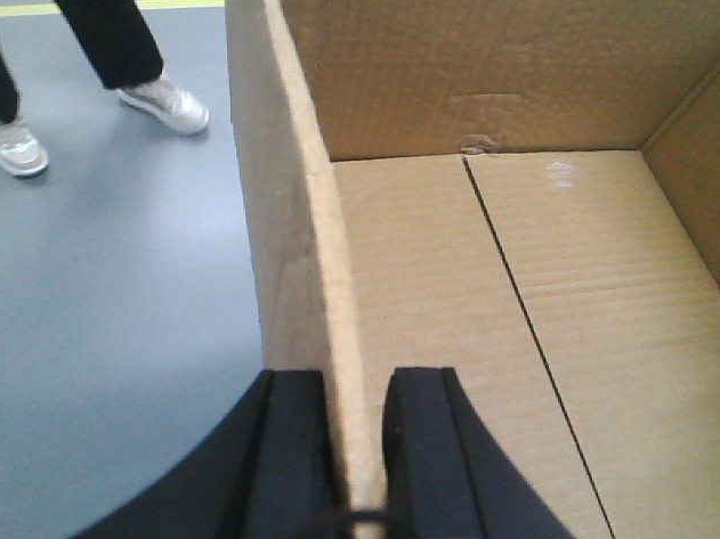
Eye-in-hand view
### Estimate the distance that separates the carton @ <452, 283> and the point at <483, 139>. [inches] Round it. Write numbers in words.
Four inches

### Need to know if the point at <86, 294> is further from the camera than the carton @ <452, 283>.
Yes

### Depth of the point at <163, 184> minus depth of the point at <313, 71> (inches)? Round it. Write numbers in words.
Thirty-two inches

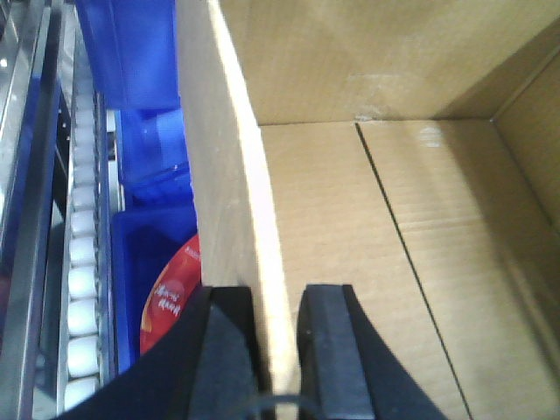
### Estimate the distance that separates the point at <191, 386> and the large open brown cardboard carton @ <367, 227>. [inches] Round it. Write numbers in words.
Eleven inches

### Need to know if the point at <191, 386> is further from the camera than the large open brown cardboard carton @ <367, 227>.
No

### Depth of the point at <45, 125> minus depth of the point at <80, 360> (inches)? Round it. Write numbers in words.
Four inches

